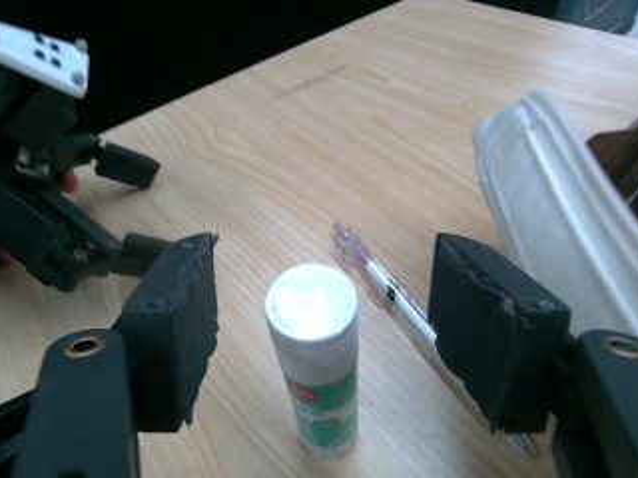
1. Let me know whether the standing glue stick at (316,349) is farther from the camera than 7.9cm. (Y/N)
Y
2. What depth does the camera see the pen at (385,287) at? Round it.
23cm
3. The standing glue stick at (316,349) is how far from the surface at (367,176)? Round it.
20cm
4. In terms of distance from the camera, does the surface at (595,405) exceed the surface at (367,176)? (Y/N)
N
5. The surface at (22,359): less than 10cm from camera? (Y/N)
N
6. Judging from the image, how far is the surface at (417,124) from the pen at (385,287)? Round it.
17cm
